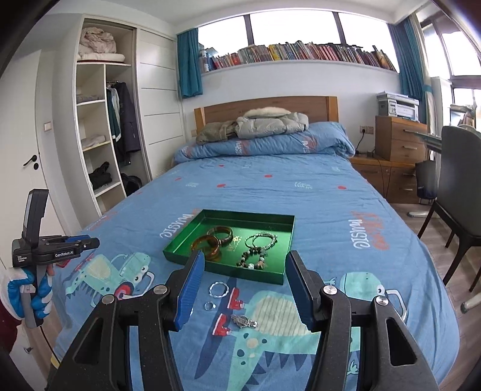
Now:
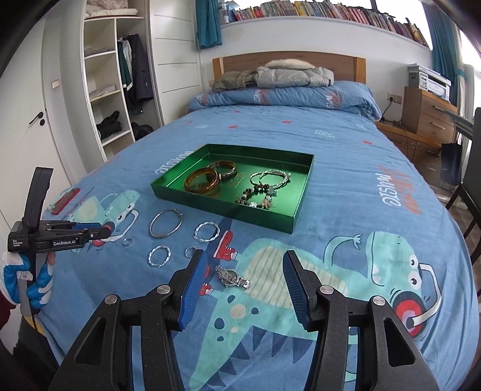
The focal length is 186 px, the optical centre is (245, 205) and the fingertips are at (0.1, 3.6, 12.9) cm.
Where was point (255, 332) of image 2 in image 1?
[267, 355]
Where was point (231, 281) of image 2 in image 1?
[244, 323]
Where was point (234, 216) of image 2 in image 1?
[237, 276]
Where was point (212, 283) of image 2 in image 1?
[230, 326]
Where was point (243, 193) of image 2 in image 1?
[242, 257]
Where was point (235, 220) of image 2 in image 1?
[238, 278]
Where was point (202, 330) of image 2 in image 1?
[228, 359]
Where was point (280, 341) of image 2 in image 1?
[285, 358]
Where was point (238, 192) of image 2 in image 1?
[237, 255]
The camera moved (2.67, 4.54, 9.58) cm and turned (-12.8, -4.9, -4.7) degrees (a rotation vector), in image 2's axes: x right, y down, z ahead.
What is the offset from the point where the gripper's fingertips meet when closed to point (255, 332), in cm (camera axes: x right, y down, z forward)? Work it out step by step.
In image 1: (267, 355)
Lens distortion: too large to triangulate
Depth by eye ≈ 16.7 cm
Right of the camera ≈ 1.2 cm
Down from the camera ≈ 13.8 cm
Offset = (right, down, depth) - fingertips = (1.2, 13.8, 16.7) - (0.1, 3.6, 12.9) = (1.1, 10.2, 3.8) cm
Between the fingers? no
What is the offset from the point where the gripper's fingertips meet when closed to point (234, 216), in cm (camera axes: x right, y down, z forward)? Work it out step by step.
In image 1: (237, 276)
Lens distortion: small
With the camera's turn undone = (237, 276) rotated by (12.8, 4.9, 4.7) degrees = (249, 231)
Parallax in x = 249 - 234 = 15 px
Pixels from centre = 249 - 245 = 4 px
Depth = (focal length · move right - pixels from centre · move ahead) / parallax = (186 · 2.67 - 4 · 9.58) / 15 = (496.62 - 38.32) / 15 = 458.3 / 15 = 30.6 cm
Right of the camera = (x - centre x) · depth / focal length = (234 - 245) · 30.6 / 186 = -1.8 cm
Down from the camera = (y - centre y) · depth / focal length = (216 - 205) · 30.6 / 186 = 1.8 cm
Offset = (right, down, depth) - fingertips = (-1.8, 1.8, 30.6) - (0.1, 3.6, 12.9) = (-1.9, -1.8, 17.7) cm
Between the fingers? no
